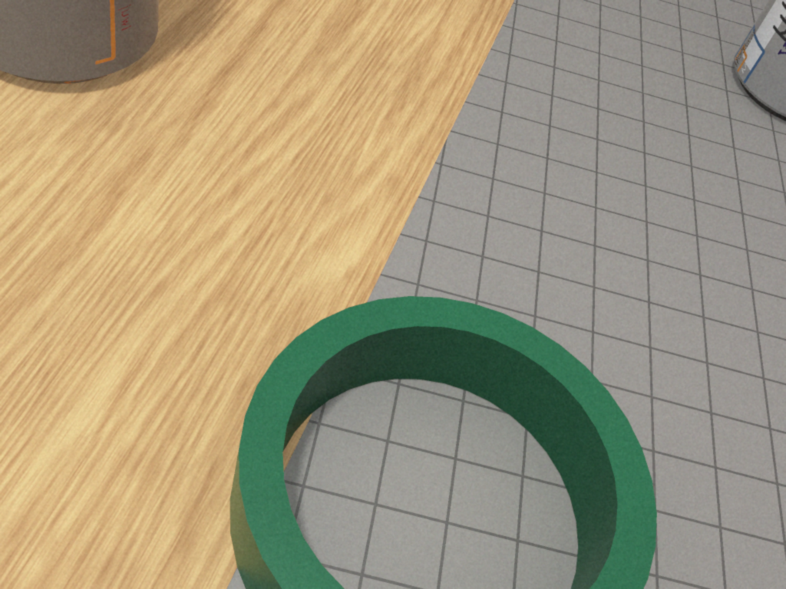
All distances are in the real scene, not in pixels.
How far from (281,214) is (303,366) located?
7.4 cm

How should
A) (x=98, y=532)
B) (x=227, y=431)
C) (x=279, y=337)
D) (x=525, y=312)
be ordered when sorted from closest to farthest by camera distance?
(x=98, y=532) < (x=227, y=431) < (x=279, y=337) < (x=525, y=312)

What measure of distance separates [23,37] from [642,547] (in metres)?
0.216

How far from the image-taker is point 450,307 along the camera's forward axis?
0.228m

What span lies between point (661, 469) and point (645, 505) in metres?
0.040

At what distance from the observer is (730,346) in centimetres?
27.5

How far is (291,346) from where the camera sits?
0.692 feet

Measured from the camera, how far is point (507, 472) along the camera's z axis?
23.1 cm

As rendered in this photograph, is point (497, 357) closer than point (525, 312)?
Yes

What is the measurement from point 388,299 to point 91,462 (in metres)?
0.080

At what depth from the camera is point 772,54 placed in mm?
344

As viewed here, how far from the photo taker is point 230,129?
0.286 meters

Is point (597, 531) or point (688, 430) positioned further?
point (688, 430)

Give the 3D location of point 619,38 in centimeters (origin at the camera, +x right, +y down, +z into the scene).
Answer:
(9.2, -10.4, 36.9)

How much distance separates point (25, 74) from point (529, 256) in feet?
0.530

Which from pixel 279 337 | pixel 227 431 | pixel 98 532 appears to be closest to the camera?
pixel 98 532

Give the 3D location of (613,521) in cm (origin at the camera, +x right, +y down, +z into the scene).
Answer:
(4.9, 5.1, 20.2)

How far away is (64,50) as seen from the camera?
0.874 feet

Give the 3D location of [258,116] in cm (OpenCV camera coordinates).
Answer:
(-4.3, -5.8, 29.3)

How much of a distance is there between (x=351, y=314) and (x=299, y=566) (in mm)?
65

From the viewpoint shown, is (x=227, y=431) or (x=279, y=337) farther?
(x=279, y=337)

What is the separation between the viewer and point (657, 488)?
0.780 ft

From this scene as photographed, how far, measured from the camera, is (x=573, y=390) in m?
0.221
